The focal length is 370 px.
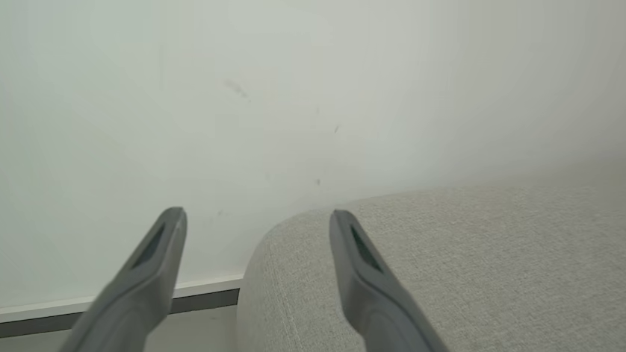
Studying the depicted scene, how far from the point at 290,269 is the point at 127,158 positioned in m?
0.367

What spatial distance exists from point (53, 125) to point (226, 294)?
0.430 meters

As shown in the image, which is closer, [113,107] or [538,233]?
[538,233]

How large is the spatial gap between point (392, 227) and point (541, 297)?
4.98 inches

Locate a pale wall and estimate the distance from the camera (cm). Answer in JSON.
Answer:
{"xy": [158, 48], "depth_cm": 49.8}

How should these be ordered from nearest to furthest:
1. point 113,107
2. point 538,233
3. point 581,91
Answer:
point 538,233 → point 113,107 → point 581,91

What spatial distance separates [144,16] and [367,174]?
0.439 m

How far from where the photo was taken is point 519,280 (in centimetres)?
27.5

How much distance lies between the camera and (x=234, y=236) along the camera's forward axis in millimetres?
656

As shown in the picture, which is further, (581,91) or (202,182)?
(581,91)

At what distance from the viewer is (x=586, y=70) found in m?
0.706

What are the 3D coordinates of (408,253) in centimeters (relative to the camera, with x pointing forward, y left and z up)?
(31.3, -7.8, -6.5)

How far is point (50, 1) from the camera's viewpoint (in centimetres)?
43.7

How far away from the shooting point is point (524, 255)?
0.300 metres

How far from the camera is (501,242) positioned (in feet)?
1.035

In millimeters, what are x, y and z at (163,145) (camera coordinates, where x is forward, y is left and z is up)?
(553, 236, 49)

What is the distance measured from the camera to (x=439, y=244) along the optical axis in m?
0.319

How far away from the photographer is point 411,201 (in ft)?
1.305
